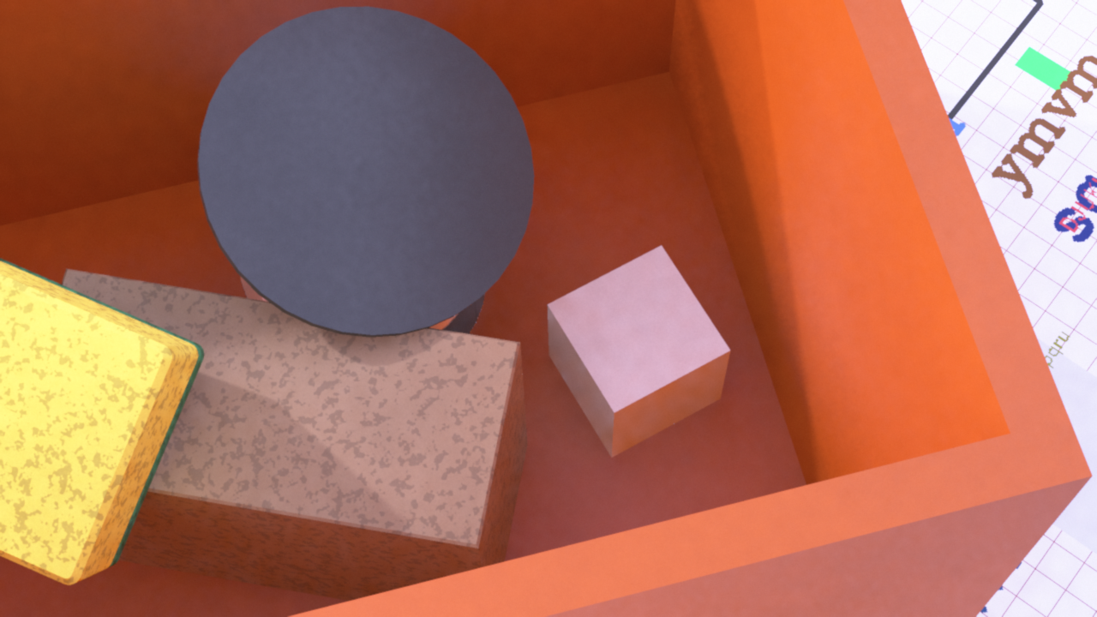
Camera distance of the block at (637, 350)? about 58.9 cm
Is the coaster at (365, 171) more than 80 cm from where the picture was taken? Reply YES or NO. NO
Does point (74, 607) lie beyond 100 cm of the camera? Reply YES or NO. NO
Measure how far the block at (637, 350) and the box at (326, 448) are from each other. about 11.7 cm
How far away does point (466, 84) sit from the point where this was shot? about 55.4 cm
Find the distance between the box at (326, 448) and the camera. about 52.5 cm
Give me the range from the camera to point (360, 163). about 54.0 cm
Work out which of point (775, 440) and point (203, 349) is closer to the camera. point (203, 349)
